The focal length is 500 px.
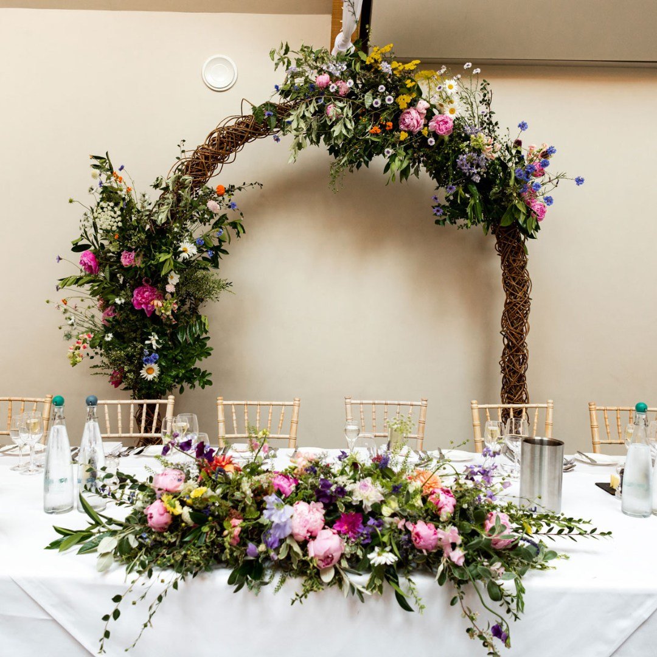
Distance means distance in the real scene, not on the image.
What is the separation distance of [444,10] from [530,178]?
938 millimetres

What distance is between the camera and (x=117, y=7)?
294cm

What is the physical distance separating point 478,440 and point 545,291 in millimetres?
1331

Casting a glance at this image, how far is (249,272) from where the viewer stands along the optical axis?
9.79 feet

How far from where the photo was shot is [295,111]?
8.05ft

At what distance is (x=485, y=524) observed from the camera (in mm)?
947

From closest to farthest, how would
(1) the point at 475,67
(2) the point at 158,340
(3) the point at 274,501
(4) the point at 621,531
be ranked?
(3) the point at 274,501 → (4) the point at 621,531 → (2) the point at 158,340 → (1) the point at 475,67

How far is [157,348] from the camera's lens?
96.0 inches

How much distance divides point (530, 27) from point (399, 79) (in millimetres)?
788

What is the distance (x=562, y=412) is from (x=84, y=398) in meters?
2.85

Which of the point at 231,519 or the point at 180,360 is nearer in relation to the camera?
the point at 231,519

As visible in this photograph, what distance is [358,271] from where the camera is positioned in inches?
118

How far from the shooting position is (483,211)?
8.50ft

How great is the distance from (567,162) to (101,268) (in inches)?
105

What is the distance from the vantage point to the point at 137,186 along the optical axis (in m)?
2.96

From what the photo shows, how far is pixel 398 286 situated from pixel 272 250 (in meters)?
0.78

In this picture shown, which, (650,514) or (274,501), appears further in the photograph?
(650,514)

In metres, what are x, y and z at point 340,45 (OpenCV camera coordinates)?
(0.06, -1.45, 2.57)

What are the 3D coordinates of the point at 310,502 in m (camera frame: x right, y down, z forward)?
(-0.03, 0.34, 0.98)

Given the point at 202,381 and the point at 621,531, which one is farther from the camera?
the point at 202,381

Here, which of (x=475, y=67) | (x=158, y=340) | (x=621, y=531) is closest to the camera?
(x=621, y=531)

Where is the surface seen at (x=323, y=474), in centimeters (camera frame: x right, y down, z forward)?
(-1, 31, 106)

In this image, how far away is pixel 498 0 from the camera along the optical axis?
2438 mm
